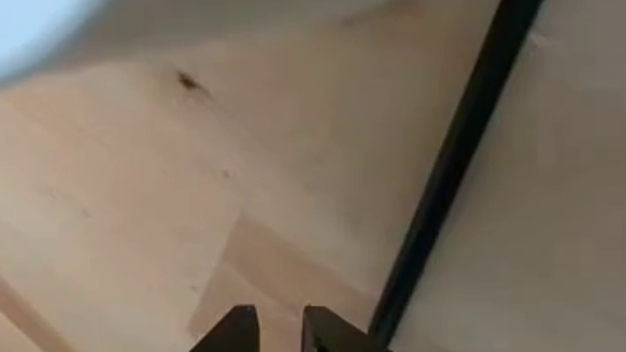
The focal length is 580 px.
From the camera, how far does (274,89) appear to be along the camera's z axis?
4.77 inches

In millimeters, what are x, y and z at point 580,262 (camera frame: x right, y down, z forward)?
(45, 15, 105)

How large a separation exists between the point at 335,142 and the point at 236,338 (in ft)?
0.158

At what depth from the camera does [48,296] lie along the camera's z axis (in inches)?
6.40

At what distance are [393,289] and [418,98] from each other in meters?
0.038

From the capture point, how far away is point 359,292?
122 mm

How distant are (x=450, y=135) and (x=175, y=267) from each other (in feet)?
0.239

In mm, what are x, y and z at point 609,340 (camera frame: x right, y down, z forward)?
(51, 29, 105)

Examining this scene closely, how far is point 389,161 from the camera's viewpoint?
0.114 m

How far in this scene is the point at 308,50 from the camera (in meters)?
0.117

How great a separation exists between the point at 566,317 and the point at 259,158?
0.066m

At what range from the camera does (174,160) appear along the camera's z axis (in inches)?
5.29

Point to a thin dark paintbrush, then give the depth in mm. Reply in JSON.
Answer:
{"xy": [465, 140], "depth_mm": 108}

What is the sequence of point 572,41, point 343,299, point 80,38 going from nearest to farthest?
1. point 80,38
2. point 572,41
3. point 343,299

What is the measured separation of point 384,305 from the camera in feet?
0.391

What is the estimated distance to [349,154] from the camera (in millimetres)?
117

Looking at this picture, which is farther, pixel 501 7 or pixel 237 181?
pixel 237 181

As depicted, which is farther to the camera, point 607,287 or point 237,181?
point 237,181
